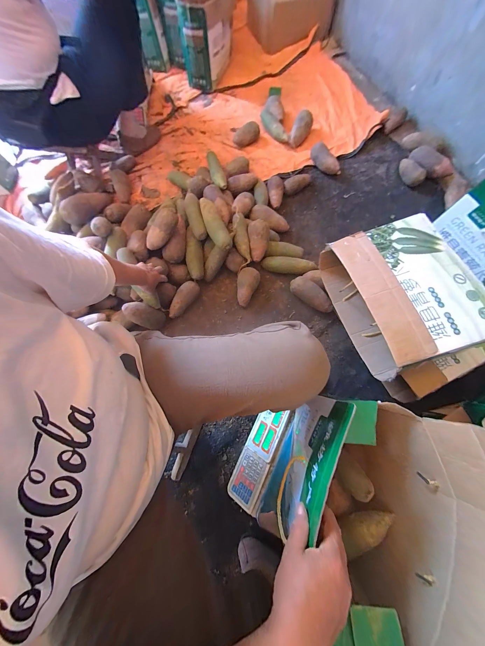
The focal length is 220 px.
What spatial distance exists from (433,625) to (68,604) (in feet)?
1.561

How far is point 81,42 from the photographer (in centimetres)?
63.1

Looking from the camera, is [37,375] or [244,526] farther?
[244,526]

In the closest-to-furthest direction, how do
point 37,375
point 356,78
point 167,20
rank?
point 37,375 → point 167,20 → point 356,78

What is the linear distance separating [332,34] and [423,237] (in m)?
1.330

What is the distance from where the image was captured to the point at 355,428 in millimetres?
370

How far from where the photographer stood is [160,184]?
0.948 meters

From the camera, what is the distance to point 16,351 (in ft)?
0.553

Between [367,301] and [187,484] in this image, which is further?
[187,484]

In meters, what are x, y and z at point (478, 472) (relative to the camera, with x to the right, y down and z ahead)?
(0.320, 0.203, 0.294)

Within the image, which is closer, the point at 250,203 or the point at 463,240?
the point at 463,240

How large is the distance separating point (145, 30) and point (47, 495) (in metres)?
1.683

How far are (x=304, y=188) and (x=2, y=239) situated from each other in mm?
985

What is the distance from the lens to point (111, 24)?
60.2cm

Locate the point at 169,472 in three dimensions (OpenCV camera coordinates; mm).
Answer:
(-218, 447, 647)

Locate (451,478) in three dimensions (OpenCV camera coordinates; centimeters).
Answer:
(31.9, 23.8, 33.0)

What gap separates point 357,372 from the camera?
0.712m

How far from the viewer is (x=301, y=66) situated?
1.084m

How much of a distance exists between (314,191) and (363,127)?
0.444 metres

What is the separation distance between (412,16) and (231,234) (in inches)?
42.98

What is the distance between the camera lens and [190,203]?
761 mm

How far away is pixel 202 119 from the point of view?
103.9 centimetres

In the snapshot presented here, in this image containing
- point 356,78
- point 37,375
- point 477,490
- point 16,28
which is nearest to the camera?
point 37,375
